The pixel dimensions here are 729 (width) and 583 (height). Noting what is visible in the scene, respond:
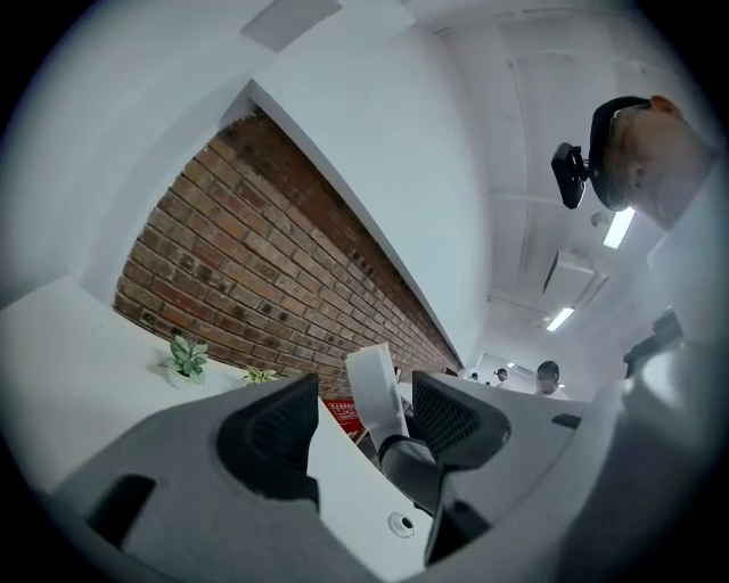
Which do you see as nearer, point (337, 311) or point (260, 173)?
point (260, 173)

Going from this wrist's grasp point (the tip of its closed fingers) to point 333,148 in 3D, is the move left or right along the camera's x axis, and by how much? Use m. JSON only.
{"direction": "left", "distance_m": 0.112}

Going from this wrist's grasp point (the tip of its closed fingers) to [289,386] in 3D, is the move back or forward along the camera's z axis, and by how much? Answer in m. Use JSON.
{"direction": "back", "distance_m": 0.036}

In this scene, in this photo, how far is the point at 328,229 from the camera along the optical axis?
68.8cm

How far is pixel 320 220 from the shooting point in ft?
2.145

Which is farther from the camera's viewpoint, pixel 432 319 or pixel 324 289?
pixel 432 319

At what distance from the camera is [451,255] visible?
1228 mm

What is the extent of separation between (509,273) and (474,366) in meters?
2.532

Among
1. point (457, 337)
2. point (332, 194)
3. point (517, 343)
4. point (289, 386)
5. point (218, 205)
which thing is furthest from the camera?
point (517, 343)

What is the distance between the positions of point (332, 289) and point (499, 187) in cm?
232.6

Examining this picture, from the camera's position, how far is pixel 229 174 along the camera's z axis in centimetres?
39.3

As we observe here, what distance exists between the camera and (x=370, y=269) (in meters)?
0.911

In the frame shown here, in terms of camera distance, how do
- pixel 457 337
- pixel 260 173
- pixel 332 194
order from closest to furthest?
1. pixel 260 173
2. pixel 332 194
3. pixel 457 337

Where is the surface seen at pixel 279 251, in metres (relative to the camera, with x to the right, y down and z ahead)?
(-0.320, -0.144, 0.584)

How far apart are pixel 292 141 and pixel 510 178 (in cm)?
227.2

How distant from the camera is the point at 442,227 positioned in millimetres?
1018

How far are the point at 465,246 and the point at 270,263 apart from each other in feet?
5.024

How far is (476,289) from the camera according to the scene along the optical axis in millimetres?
2150

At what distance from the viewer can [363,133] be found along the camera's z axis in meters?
0.483

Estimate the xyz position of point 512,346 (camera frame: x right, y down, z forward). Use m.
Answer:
(3.519, 1.380, 3.272)

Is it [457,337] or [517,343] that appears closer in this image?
[457,337]

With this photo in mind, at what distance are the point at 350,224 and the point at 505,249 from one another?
2.810 m

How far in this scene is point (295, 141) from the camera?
43.3 cm

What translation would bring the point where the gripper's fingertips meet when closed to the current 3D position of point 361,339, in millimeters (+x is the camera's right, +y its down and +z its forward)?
(-36, 255, 911)

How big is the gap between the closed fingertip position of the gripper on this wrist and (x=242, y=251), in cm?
60.4

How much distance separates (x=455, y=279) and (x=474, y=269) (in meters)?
0.622

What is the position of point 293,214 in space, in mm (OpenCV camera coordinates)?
(-270, -280, 576)
